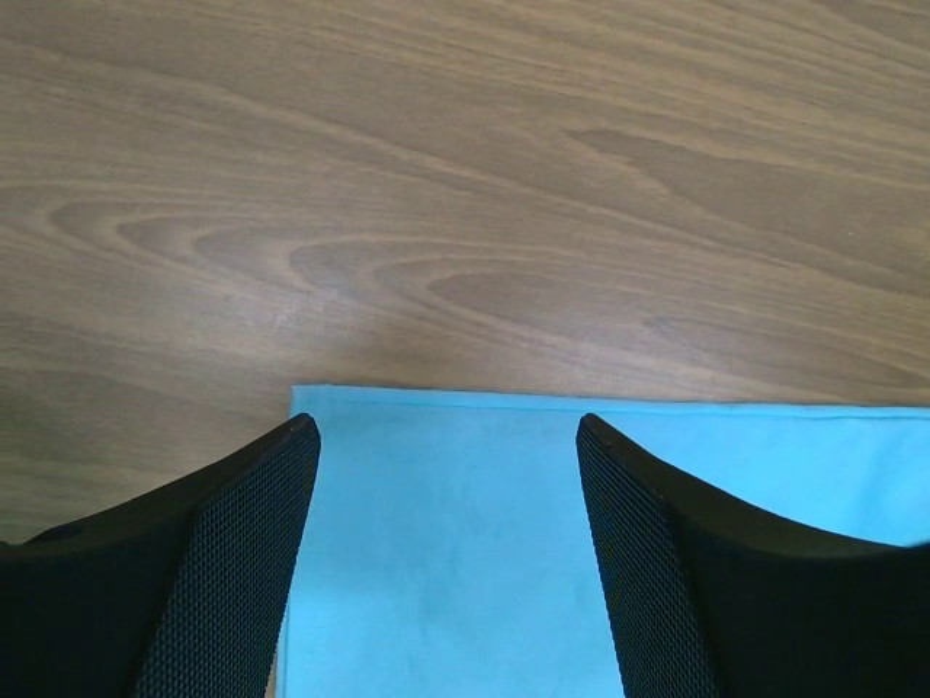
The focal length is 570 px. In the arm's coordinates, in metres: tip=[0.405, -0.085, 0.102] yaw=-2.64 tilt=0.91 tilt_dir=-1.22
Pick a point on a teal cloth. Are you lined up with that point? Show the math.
Teal cloth: pixel (446, 582)
Going straight down, the gripper lands at: (415, 407)
Offset right in the image: about 0.012 m
Offset up in the image: about -0.073 m
Image right, in the arm's axes = (cos(yaw), sin(yaw)) = (cos(-2.64), sin(-2.64)) = (-0.877, -0.481)
Image up, in the arm's axes = (-sin(yaw), cos(yaw)) = (0.481, -0.877)
Move = offset right * image right + offset up * image up = 0.012 * (-0.877, -0.481) + (-0.073) * (0.481, -0.877) = (-0.046, 0.058) m
Goal = tip + move = (0.405, -0.085) + (-0.046, 0.058) = (0.359, -0.027) m
Length of the move = sqrt((-0.046)^2 + 0.058^2) = 0.074 m
Lined up (within 0.02 m)? 0.074 >= 0.02, so no
